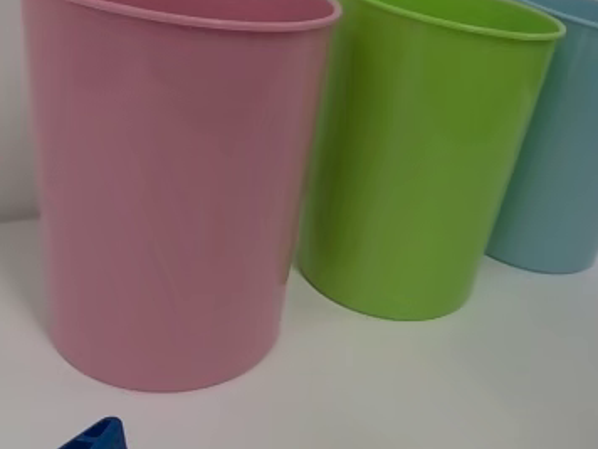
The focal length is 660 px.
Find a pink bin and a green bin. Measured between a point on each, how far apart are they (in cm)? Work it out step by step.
Pink bin: at (173, 137), depth ≈ 31.3 cm
Green bin: at (422, 118), depth ≈ 42.2 cm
Difference in the image plane ≈ 12.9 cm
Depth difference = 42.2 − 31.3 = 10.9 cm
Straight-line distance = √(difference in the image plane² + depth difference²) = √(12.9² + 10.9²) = 16.9 cm
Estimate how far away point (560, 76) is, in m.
0.523
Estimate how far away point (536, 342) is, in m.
0.513
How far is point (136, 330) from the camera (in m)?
0.370
